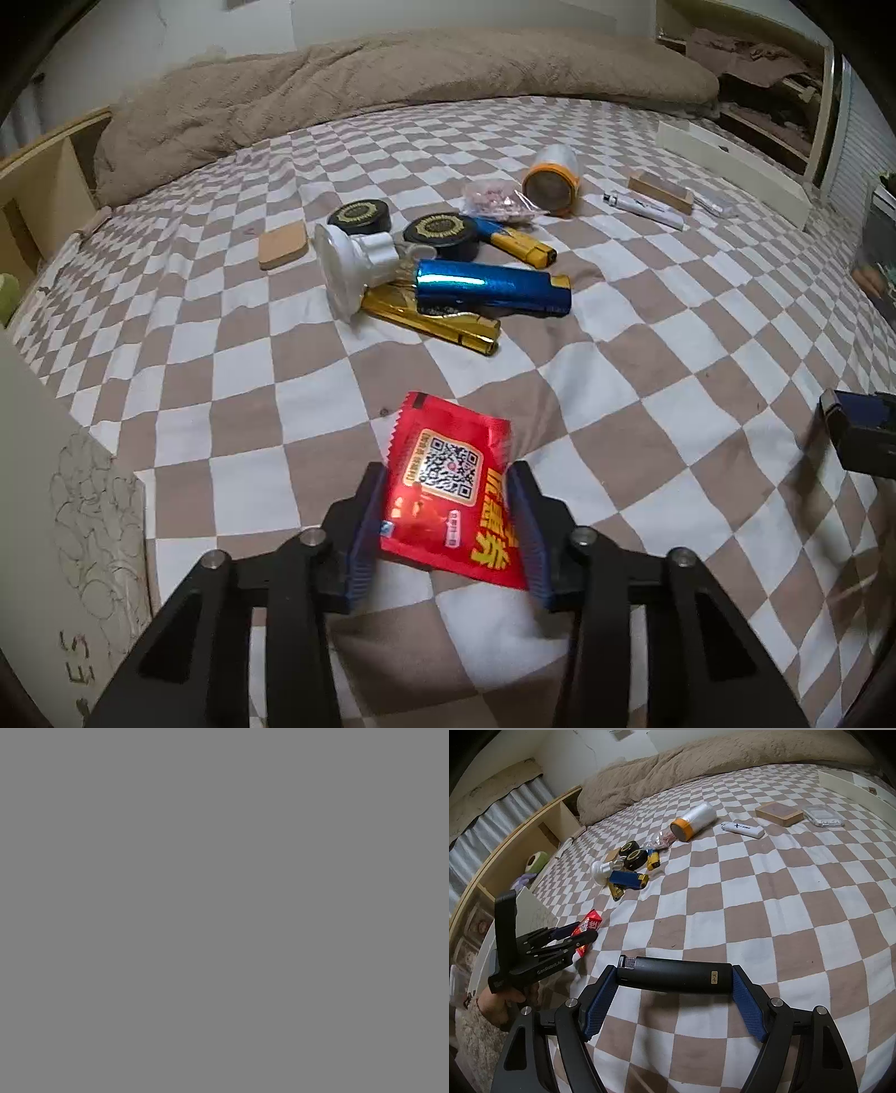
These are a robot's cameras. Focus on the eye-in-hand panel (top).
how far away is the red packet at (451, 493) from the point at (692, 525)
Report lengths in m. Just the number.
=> 0.098
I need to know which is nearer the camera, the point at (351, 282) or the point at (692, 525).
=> point at (692, 525)
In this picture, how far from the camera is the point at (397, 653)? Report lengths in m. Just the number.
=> 0.086
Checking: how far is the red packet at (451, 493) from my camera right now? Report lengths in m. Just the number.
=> 0.109
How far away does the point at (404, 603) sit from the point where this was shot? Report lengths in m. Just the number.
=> 0.097
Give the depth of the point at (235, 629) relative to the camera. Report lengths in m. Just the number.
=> 0.052
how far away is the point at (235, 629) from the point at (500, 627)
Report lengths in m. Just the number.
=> 0.079
